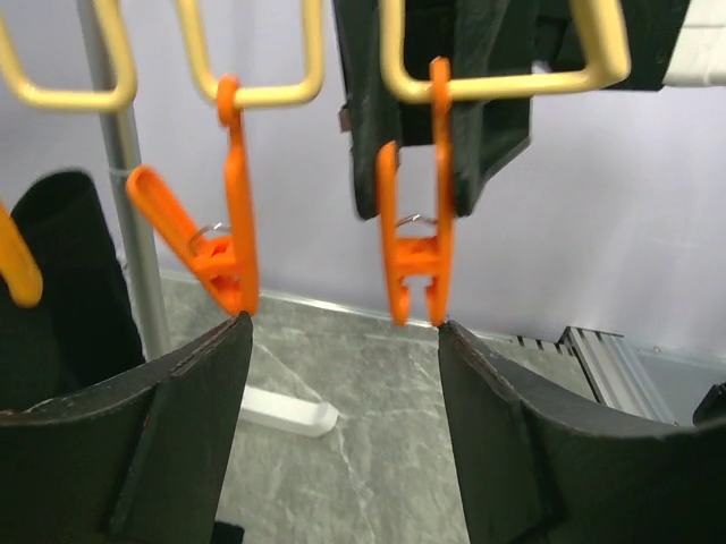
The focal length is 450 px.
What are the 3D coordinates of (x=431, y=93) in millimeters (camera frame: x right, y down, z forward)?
(18, -48, 116)

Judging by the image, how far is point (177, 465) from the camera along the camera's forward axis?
9.2 centimetres

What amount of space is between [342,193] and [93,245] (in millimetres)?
441

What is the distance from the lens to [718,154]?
0.54 metres

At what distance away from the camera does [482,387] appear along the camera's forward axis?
96mm

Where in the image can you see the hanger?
[444, 170]

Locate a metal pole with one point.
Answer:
(119, 170)

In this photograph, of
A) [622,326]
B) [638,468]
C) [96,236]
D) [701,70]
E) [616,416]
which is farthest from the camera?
[622,326]

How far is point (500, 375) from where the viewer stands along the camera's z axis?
0.311 feet

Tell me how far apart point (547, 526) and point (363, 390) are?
463 mm

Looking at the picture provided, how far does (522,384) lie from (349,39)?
10.6 cm

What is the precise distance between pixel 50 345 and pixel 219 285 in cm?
9.1

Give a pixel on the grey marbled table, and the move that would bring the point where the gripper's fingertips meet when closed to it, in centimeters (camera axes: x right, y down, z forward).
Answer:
(374, 476), offset (1.9, 17.8, 27.9)

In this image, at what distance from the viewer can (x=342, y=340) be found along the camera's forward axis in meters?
0.59

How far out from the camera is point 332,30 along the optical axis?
49.9cm

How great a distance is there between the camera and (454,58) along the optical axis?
0.12m

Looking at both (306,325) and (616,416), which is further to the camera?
(306,325)

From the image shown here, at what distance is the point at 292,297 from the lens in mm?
645

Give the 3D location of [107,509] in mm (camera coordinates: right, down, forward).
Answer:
(-40, 37, 69)

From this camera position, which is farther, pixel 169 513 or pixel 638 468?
pixel 169 513
